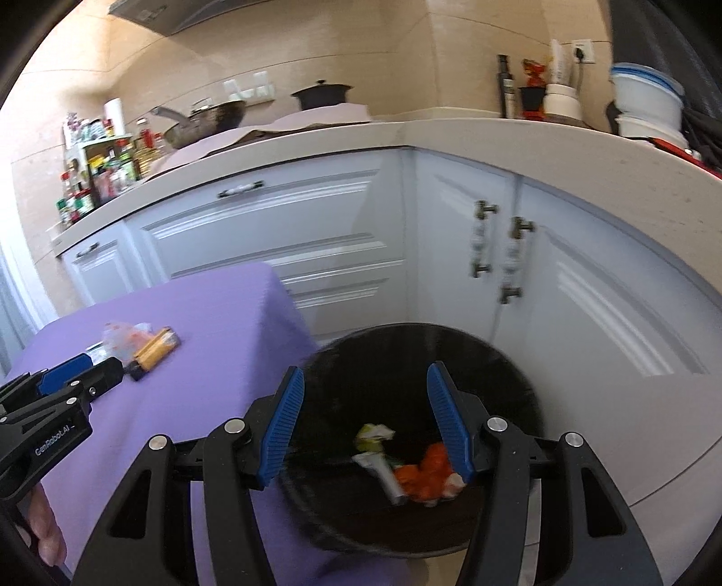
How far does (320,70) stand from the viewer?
82.2cm

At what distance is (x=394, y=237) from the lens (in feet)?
2.359

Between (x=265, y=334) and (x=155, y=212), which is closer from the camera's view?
(x=265, y=334)

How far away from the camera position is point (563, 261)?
23.0cm

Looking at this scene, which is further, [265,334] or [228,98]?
[228,98]

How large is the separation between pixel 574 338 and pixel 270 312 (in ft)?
1.096

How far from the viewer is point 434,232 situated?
1.911 feet

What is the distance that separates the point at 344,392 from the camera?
34.2 cm

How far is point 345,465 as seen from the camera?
32.5 cm

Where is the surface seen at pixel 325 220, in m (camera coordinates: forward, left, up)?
(0.663, 0.096, 0.207)

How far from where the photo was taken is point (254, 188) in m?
0.561

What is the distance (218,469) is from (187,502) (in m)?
0.025

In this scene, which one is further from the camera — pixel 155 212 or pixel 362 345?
pixel 155 212

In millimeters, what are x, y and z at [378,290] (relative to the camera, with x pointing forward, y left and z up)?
(806, -40, 39)

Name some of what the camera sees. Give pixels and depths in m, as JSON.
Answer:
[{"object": "dark pot", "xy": [320, 95], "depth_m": 0.666}, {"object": "pan", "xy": [212, 117], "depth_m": 0.601}, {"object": "black bin", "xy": [343, 397], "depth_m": 0.343}, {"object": "orange wrapper", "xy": [428, 473], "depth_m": 0.308}, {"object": "yellow-green wad", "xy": [372, 435], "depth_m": 0.365}]

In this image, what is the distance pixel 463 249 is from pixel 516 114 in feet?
1.634

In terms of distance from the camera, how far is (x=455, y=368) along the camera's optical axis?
0.327 meters

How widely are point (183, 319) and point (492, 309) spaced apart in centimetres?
43.1
